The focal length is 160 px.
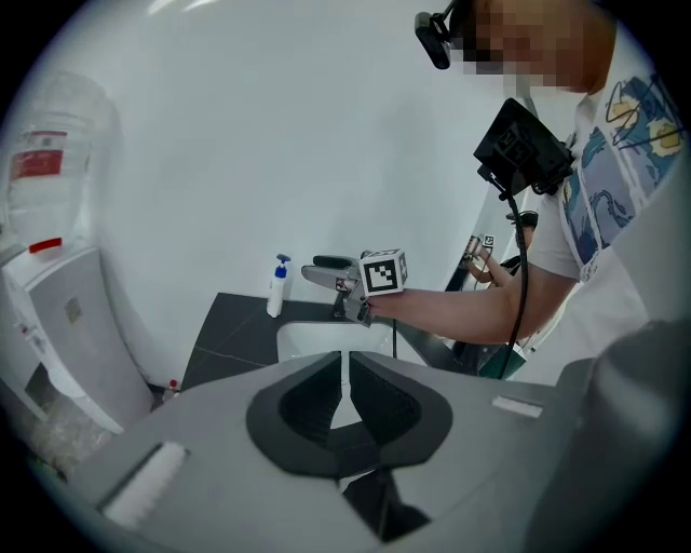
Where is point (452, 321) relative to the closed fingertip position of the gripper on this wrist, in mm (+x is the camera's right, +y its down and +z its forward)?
(178, 29, 141)

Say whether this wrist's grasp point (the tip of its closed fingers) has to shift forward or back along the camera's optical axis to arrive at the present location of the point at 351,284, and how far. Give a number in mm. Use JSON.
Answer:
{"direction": "forward", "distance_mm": 186}

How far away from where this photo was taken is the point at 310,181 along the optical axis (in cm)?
41.0

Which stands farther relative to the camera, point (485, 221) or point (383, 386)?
point (485, 221)

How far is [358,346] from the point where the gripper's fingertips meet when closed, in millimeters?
501

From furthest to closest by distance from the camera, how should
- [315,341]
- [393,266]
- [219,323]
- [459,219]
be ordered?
1. [459,219]
2. [315,341]
3. [219,323]
4. [393,266]

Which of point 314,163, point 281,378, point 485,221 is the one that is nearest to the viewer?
point 281,378

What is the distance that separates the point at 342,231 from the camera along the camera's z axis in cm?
50.7

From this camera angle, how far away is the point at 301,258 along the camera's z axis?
0.496 m

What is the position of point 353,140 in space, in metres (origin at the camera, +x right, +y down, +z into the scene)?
(0.019, -0.389, 0.396)

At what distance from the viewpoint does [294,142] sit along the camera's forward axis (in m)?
0.347

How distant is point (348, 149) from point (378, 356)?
1.690ft

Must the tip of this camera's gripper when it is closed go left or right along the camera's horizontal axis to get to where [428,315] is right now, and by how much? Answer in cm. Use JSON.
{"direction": "right", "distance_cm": 13.8}

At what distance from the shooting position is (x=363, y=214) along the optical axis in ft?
1.664

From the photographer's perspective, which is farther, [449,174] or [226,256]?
[449,174]

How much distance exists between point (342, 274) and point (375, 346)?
41.2 cm

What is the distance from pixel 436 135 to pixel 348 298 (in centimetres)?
68.6

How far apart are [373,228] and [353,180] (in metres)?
0.169

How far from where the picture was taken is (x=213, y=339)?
0.283 meters

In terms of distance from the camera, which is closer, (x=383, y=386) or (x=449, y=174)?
(x=383, y=386)

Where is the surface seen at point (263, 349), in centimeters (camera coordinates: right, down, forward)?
(-18.6, 16.9, 32.5)

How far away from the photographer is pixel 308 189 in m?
0.416

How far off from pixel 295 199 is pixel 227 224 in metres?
0.198

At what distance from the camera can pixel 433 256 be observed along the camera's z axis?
2.362 feet

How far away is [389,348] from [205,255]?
26.29 inches

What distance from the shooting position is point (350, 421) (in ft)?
0.774

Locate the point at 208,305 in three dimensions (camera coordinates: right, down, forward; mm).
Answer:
(-443, 98, 428)
